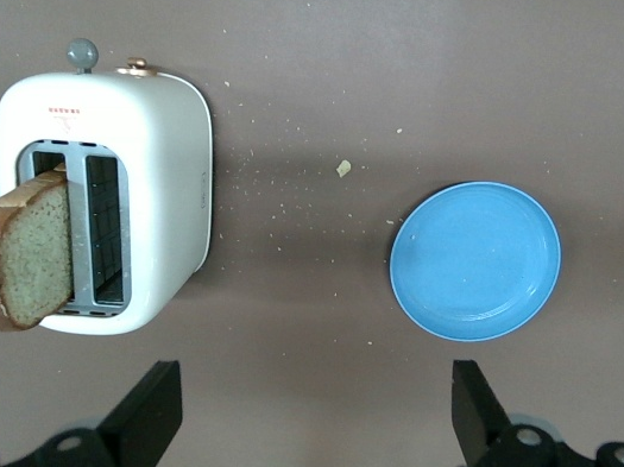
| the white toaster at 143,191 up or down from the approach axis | up |
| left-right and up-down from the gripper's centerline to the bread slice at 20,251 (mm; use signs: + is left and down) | (223, -9) |
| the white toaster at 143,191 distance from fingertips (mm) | 259 |
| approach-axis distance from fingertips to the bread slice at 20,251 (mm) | 162 |
